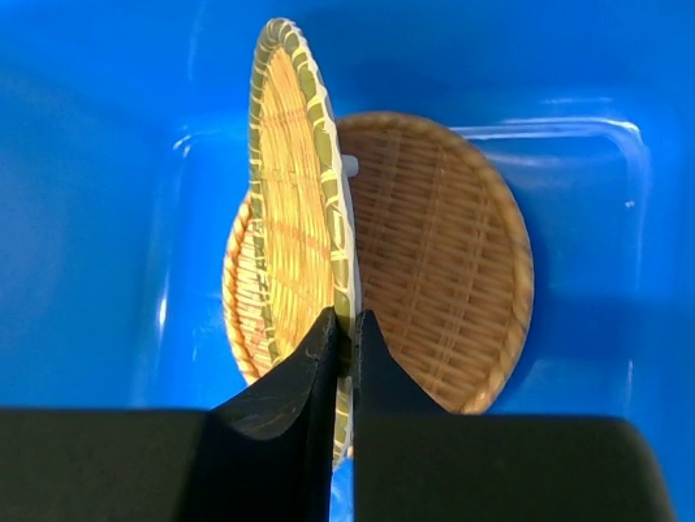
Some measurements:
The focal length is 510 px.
### As seen in the photo, which lies farther from the camera: the surface at (82, 192) or the surface at (609, 38)?
The surface at (82, 192).

### Judging by depth only, is the surface at (260, 402) nearer to the viewer than the surface at (188, 318)? Return a boolean.
True

### Can you tell how far the surface at (558, 24) is from the camera, in m?
0.180 meters.

### Depth to the surface at (18, 150), please. In m, please.
0.284 meters.

